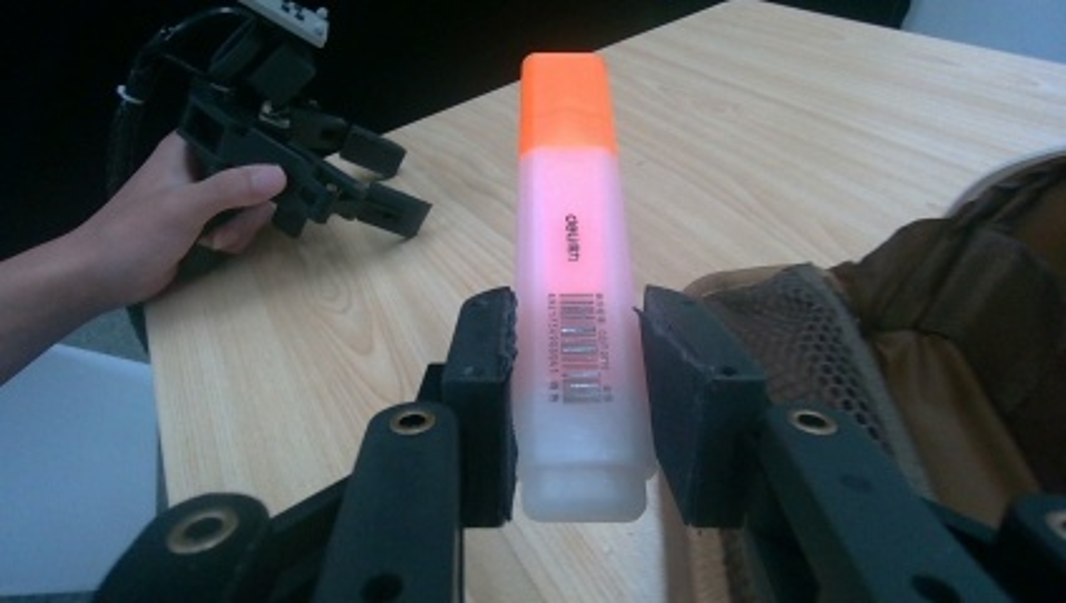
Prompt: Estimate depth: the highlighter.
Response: 84 mm

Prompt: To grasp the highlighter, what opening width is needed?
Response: 20 mm

